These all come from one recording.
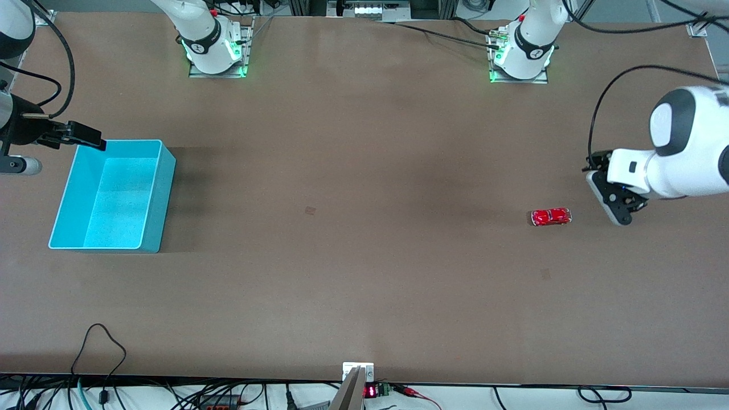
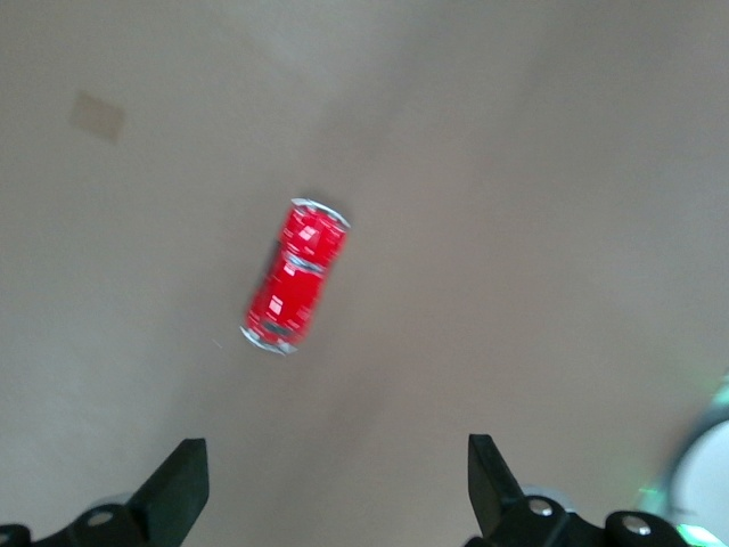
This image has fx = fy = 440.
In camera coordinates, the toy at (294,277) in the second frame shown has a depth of 13 inches.
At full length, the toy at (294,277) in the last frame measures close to 5 inches.
